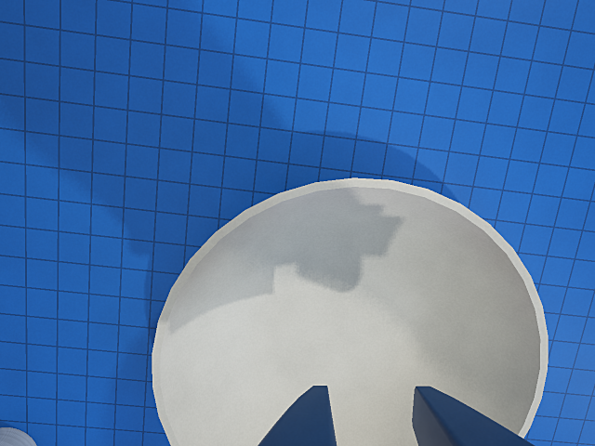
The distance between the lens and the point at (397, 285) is 18 cm.
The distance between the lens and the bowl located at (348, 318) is 18 cm.
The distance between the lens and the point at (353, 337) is 18 cm.
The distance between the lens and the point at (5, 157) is 17 cm.
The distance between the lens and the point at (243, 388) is 18 cm.
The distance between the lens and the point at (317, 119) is 17 cm.
